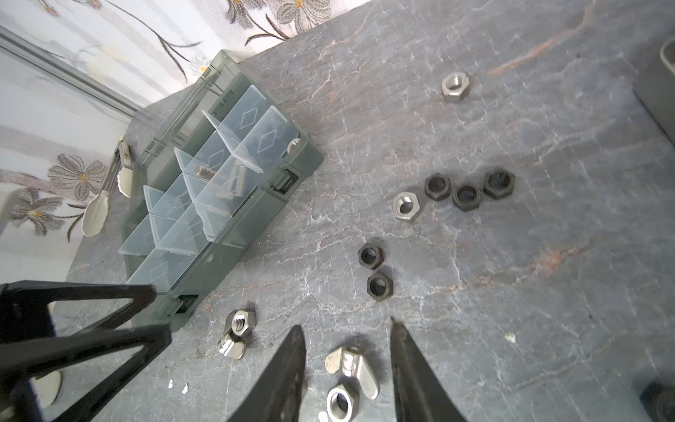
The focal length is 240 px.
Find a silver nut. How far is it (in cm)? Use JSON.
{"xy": [455, 84], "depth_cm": 24.1}
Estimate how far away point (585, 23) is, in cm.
20.7
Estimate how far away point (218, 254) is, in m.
0.274
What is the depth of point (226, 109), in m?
0.367
